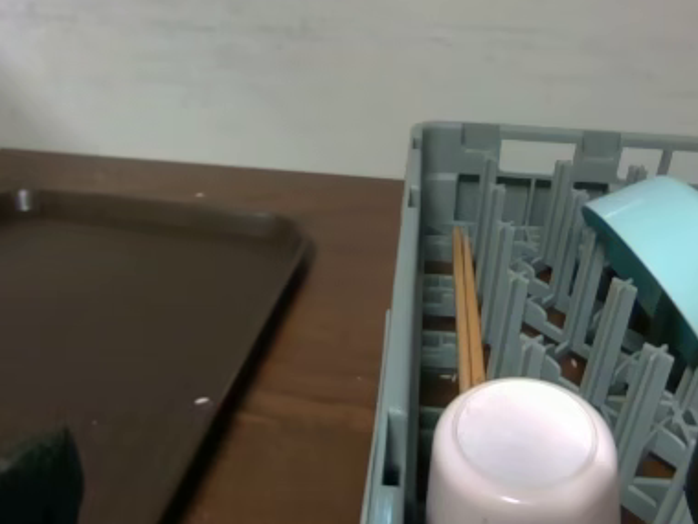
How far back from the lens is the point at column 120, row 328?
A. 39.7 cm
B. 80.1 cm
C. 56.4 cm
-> A
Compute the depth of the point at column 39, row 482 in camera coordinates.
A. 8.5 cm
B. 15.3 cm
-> A
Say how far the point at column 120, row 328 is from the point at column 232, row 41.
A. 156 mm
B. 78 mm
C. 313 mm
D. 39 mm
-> C
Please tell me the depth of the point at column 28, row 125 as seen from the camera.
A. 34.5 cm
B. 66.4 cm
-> B
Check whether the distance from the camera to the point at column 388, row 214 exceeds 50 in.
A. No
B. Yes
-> A
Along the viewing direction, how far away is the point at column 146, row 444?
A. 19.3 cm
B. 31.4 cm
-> B
